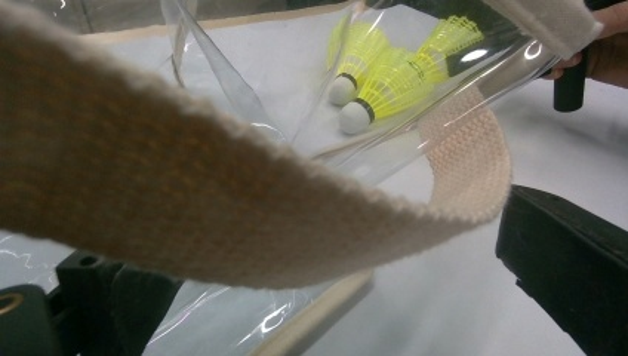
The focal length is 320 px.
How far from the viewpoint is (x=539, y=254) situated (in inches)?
2.97

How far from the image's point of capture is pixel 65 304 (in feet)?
0.199

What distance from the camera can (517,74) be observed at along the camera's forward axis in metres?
0.110

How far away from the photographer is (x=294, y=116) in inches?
11.03

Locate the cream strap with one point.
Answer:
(245, 223)

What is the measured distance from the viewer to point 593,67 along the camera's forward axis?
1.012 feet

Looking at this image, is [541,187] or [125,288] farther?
[541,187]

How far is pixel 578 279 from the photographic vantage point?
6.7 centimetres

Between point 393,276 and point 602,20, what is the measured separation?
0.844 feet

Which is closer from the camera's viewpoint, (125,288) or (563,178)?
(125,288)

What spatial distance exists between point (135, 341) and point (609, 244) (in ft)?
0.326

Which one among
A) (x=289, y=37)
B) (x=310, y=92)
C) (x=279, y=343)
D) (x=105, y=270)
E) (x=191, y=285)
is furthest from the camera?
(x=289, y=37)

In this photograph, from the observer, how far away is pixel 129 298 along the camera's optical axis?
6.6 centimetres

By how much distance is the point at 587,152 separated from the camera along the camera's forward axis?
29.3 centimetres

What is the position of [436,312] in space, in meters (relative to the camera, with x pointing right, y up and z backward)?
(0.060, -0.066, -0.156)

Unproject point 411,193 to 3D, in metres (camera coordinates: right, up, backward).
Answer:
(0.068, -0.011, -0.221)

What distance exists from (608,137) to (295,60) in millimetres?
337

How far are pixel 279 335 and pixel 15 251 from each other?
135 mm
